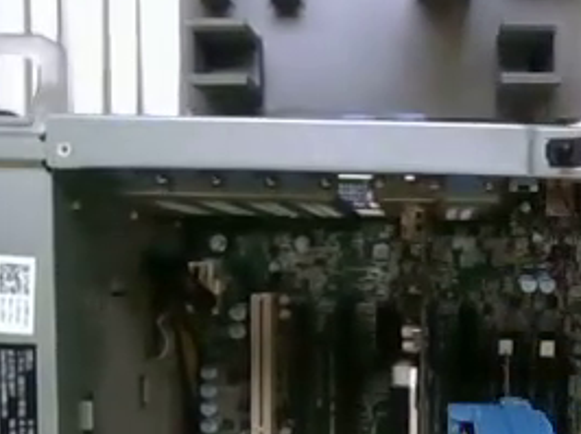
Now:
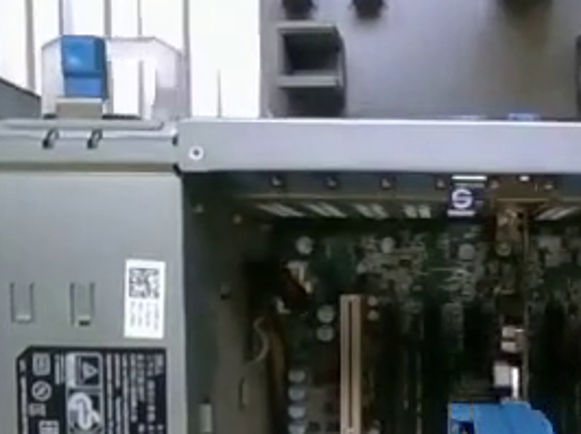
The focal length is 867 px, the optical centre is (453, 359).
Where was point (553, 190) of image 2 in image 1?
[439, 191]
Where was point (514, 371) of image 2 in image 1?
[412, 371]
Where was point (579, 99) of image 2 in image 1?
[498, 99]
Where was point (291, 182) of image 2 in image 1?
[176, 180]
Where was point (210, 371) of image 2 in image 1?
[94, 368]
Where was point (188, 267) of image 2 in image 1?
[61, 263]
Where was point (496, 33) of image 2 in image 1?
[416, 33]
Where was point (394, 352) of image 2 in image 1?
[307, 351]
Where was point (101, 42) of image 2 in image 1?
out of view
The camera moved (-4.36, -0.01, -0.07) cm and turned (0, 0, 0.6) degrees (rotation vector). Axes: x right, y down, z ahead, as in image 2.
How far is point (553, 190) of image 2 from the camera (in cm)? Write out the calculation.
Match in image 1: (439, 191)
Lens distortion: small
Corrected for the turn = (439, 191) rotated by (0, 0, -0.6) degrees = (437, 191)
Shift in x = 437 - 553 = -116 px
Pixels from centre = 437 - 453 = -16 px
Depth = (focal length · move right - pixels from centre · move ahead) / shift = (867 · (-4.36) - (-16) · (-0.07)) / (-116) = (-3780.12 - 1.12) / (-116) = -3781.24 / (-116) = 32.6 cm
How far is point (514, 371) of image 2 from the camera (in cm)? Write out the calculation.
Match in image 1: (412, 371)
Lens distortion: small
Corrected for the turn = (412, 371) rotated by (0, 0, -0.6) degrees = (412, 371)
Shift in x = 412 - 514 = -102 px
Pixels from centre = 412 - 453 = -41 px
Depth = (focal length · move right - pixels from centre · move ahead) / shift = (867 · (-4.36) - (-41) · (-0.07)) / (-102) = (-3780.12 - 2.87) / (-102) = -3782.99 / (-102) = 37.1 cm
